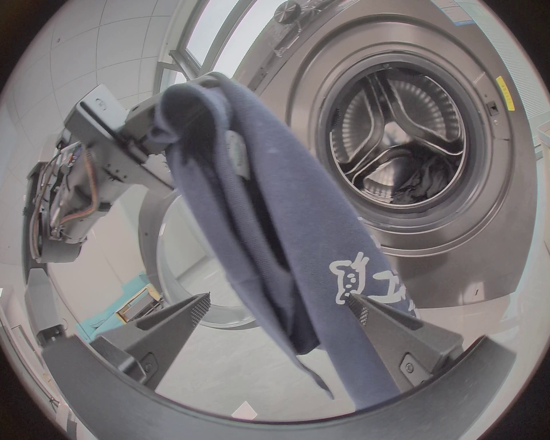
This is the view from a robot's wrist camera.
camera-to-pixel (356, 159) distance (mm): 495
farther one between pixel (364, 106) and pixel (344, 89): pixel (364, 106)
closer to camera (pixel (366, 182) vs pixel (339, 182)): pixel (339, 182)
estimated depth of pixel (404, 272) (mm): 278
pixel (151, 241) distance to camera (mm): 271
